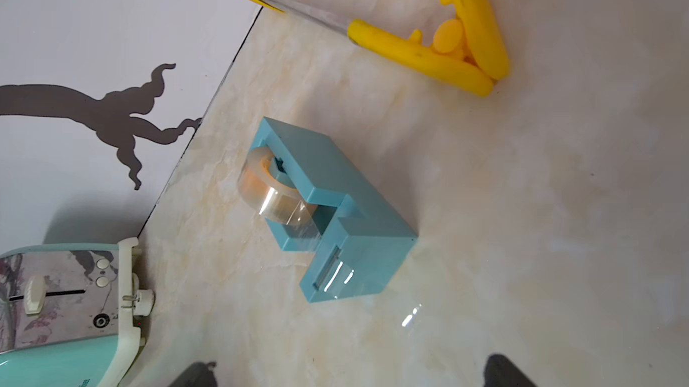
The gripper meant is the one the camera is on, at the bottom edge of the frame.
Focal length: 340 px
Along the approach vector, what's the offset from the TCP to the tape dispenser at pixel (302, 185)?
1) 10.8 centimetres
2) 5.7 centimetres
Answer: 1) 10.8 centimetres
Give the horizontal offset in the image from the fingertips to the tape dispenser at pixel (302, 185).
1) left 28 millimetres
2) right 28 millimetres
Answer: 1) left 28 millimetres
